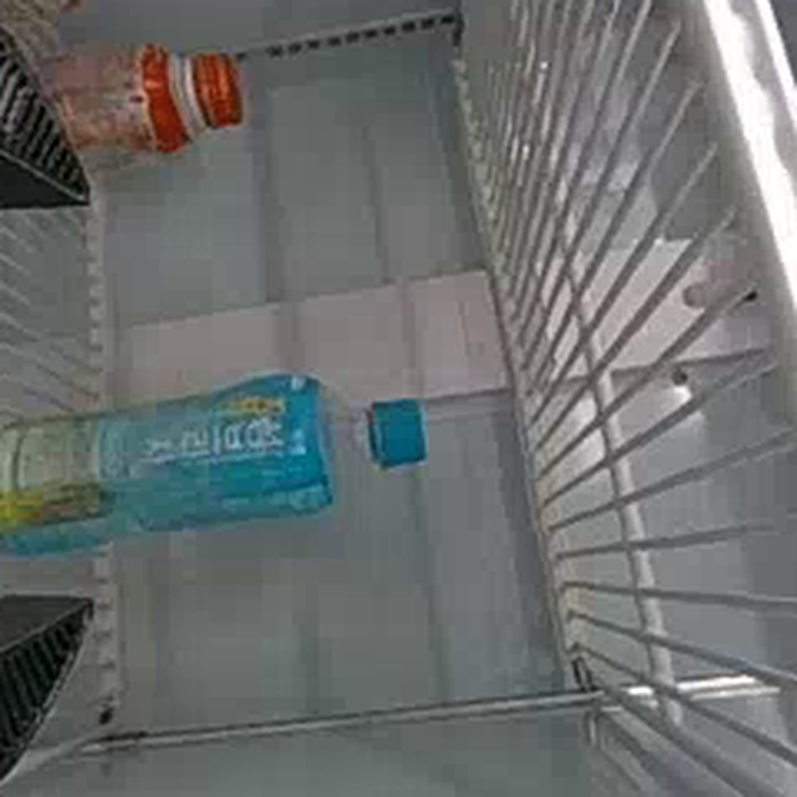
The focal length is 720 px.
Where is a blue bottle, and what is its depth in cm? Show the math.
Pixel: (210, 456)
Opposite edges: (191, 397), (211, 525)
Size in the image = √((211 − 191)² + (525 − 397)²) = 130 px
True size ≈ 5.9 cm
Depth = focal length × true size / size in the image = 720 × 5.9 / 130 = 32.7 cm
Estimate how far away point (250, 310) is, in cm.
50.7
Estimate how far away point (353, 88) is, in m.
0.552
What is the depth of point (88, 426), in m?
0.330
